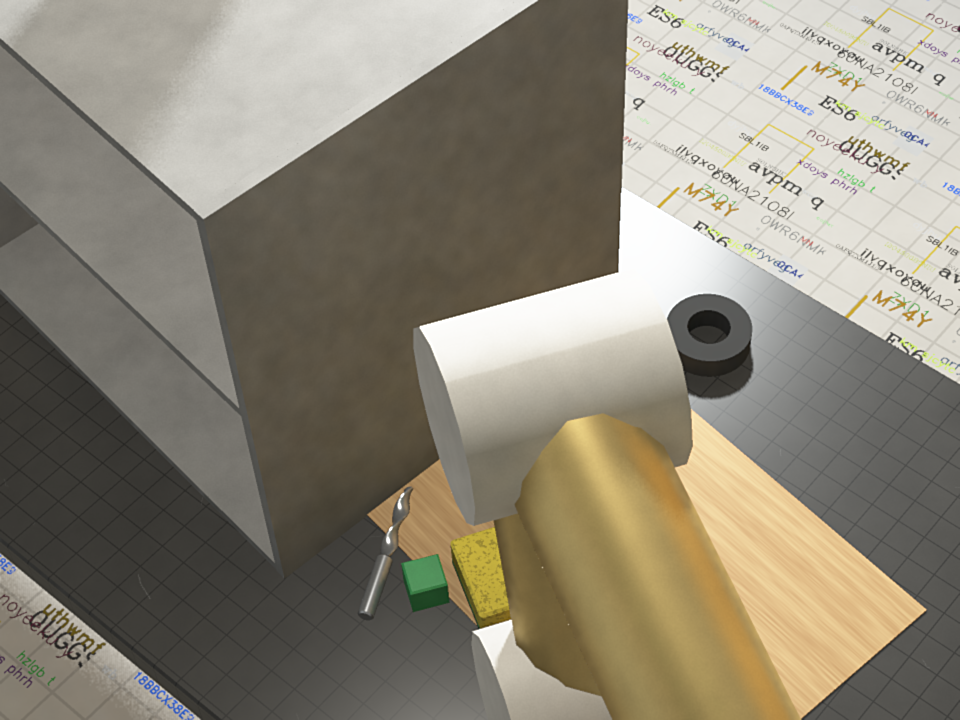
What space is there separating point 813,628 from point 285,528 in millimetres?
356

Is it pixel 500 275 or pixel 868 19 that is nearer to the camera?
pixel 500 275

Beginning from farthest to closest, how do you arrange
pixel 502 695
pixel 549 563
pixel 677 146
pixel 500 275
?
1. pixel 677 146
2. pixel 500 275
3. pixel 502 695
4. pixel 549 563

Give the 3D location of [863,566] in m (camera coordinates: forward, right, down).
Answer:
(1.286, 0.260, 0.140)

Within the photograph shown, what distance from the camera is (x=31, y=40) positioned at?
3.597ft

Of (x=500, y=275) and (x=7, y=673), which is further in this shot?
(x=7, y=673)

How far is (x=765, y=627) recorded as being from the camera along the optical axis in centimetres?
126.0

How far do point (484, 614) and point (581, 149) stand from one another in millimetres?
310

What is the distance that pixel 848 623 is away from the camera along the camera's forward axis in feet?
4.134

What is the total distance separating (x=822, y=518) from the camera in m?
1.312

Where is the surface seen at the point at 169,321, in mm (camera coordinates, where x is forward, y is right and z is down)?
(1197, -196, -24)

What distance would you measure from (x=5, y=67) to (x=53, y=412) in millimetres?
251

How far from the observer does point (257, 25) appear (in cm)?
109.7

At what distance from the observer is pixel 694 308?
1.405 metres

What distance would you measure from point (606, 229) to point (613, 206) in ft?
0.065

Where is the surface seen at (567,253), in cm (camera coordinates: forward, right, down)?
(130.4, 6.0, -7.3)

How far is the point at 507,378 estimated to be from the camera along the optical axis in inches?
34.60

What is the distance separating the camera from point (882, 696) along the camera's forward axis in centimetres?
122.8

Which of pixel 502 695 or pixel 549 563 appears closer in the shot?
pixel 549 563

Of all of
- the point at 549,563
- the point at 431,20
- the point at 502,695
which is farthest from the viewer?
the point at 431,20

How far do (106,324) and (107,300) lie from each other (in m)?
0.024

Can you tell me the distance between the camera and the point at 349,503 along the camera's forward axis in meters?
1.299

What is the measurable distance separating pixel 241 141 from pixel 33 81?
35.4cm
